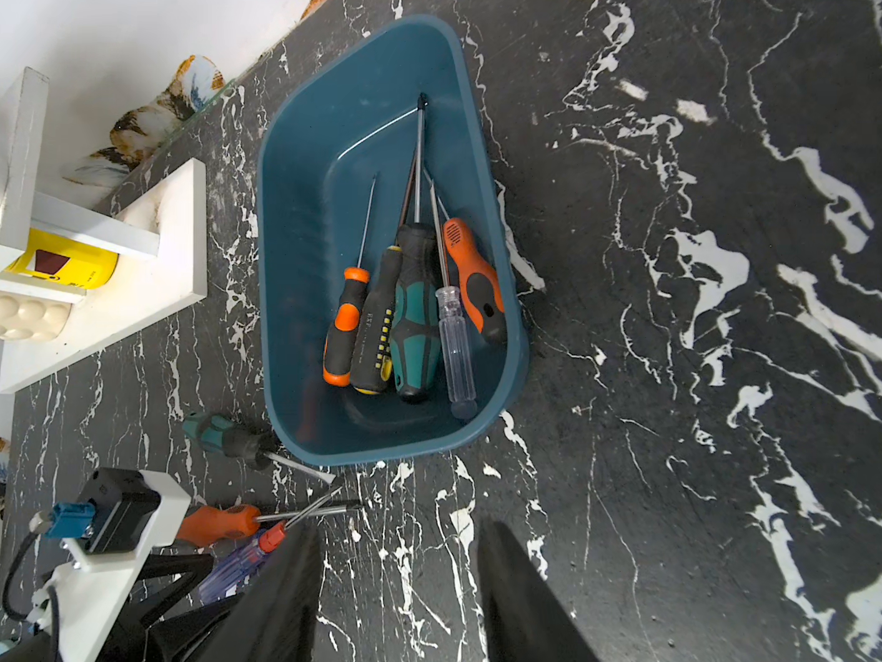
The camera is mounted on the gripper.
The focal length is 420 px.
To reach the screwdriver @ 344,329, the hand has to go left.
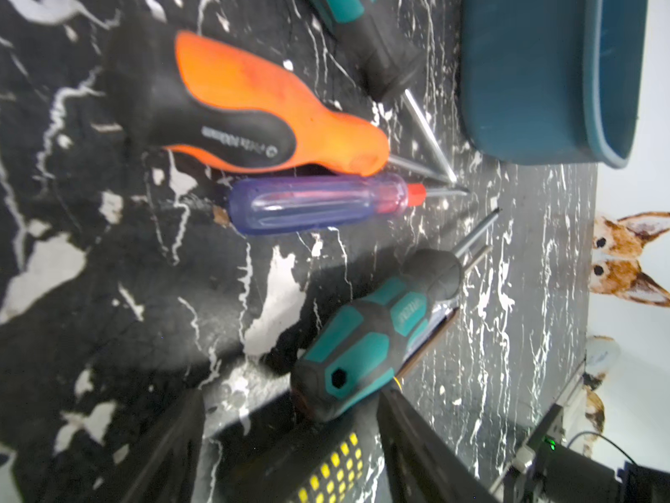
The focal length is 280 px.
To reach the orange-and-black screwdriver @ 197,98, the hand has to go left.
